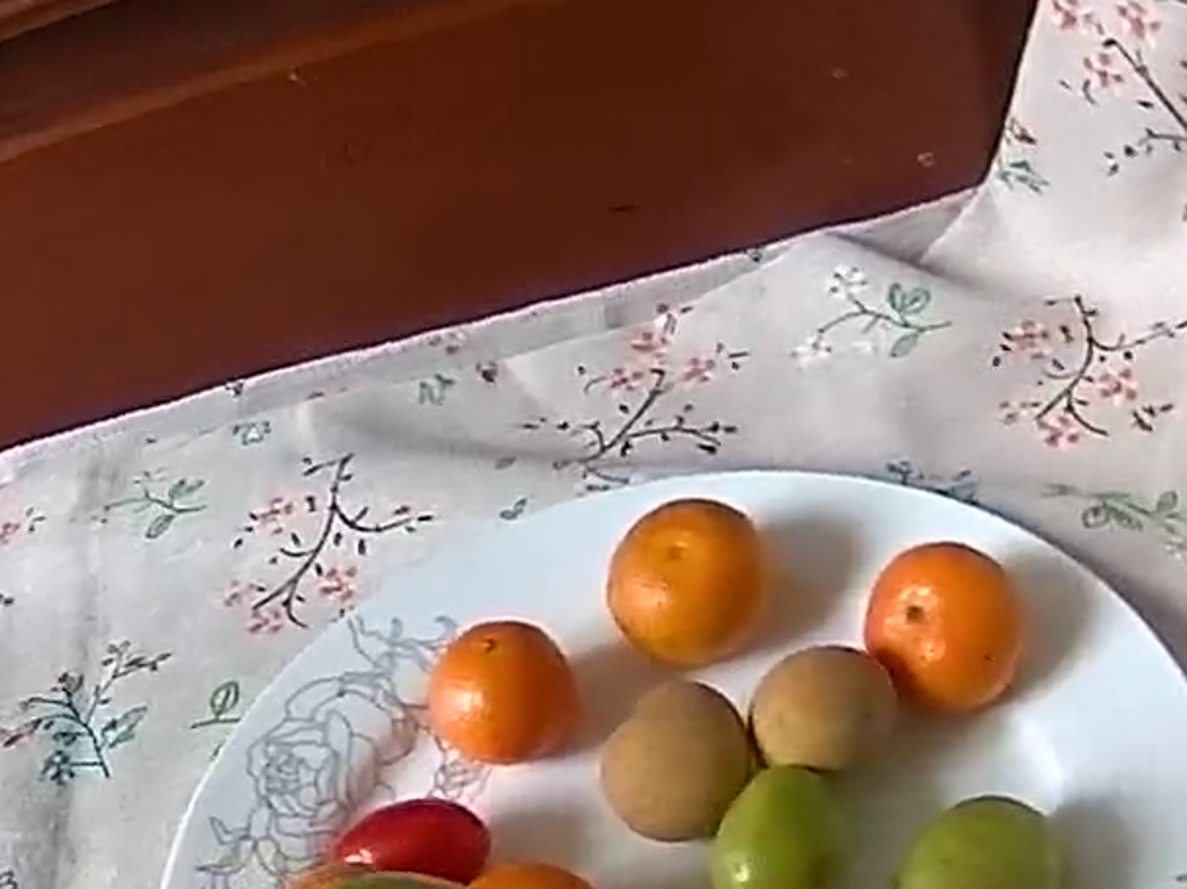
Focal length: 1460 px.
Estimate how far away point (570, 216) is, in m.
0.39
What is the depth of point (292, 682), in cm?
32.4
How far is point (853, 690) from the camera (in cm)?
25.7
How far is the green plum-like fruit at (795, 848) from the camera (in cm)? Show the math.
Physical span ~ 2.2 cm
Edges: (719, 825), (837, 862)
Span in the image = sqrt((837 - 719)**2 + (862 - 825)**2) = 124 px
Depth = focal length * physical span / span in the image = 1460 * 2.2 / 124 = 25.9 cm
